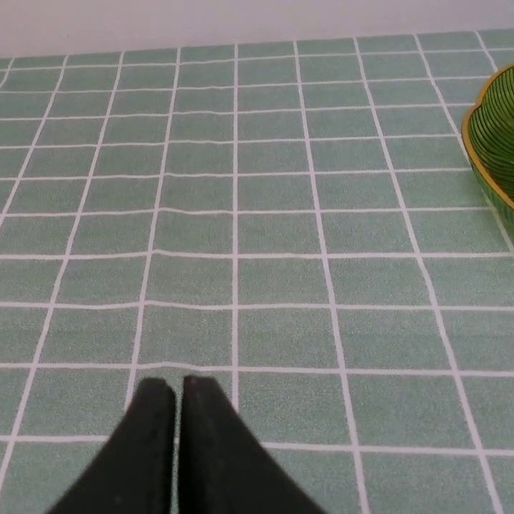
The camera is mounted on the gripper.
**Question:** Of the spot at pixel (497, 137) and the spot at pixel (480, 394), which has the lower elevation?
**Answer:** spot at pixel (480, 394)

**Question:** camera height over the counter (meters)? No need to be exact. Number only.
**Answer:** 0.27

